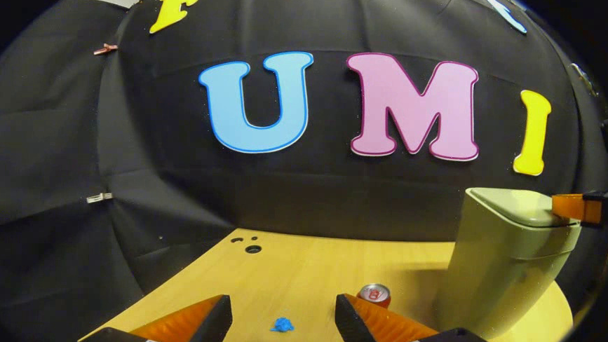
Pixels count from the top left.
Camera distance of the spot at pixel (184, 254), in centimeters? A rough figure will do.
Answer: 72 cm
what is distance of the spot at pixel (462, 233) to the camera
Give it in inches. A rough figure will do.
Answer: 12 in
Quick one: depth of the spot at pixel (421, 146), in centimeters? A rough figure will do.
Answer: 53 cm
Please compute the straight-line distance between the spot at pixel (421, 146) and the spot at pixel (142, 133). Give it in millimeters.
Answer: 906 mm
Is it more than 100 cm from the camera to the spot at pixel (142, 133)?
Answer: no
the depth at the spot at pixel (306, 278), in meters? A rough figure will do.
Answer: 0.50 m
